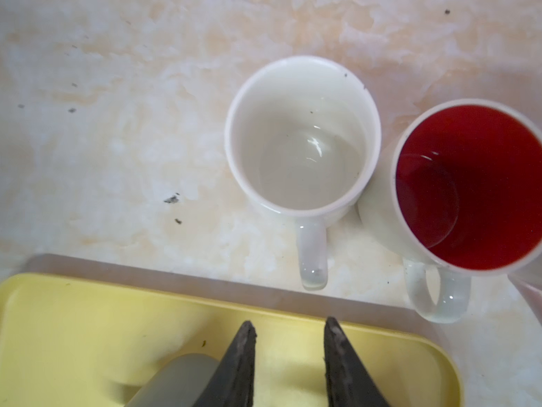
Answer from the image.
If I poke the red-lined mug @ (469, 187) on its right side, will it slide toward the centre of the photo? yes
From the wrist camera's view, if the gripper slides left, is it moving away from or toward the grey mug @ (173, 387)? toward
With the origin at the white mug @ (299, 144) and x increasing to the right in the image, is the grey mug @ (173, 387)'s x coordinate negative or positive? negative
If the arm swaps the places of the white mug @ (299, 144) and the red-lined mug @ (469, 187), which way does the white mug @ (299, 144) travel in the image, left or right? right
